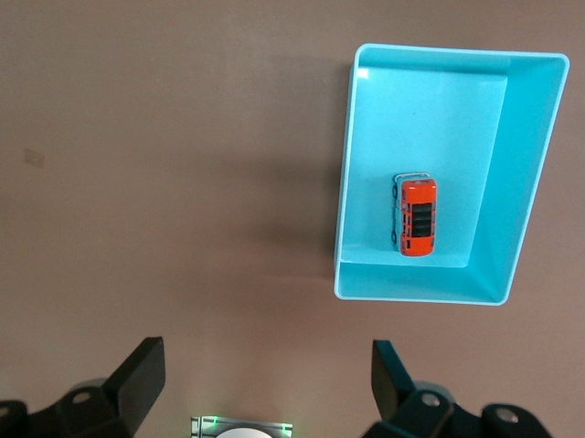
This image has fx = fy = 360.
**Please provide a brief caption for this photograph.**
Toy vehicle in a blue bin

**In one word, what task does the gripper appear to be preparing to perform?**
Picking

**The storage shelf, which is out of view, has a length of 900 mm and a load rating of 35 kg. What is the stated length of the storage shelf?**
900 mm

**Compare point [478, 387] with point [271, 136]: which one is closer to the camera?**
point [271, 136]

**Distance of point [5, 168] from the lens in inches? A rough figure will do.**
around 21 inches

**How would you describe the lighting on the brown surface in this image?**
The lighting is uneven, with soft shadows falling across the surface.

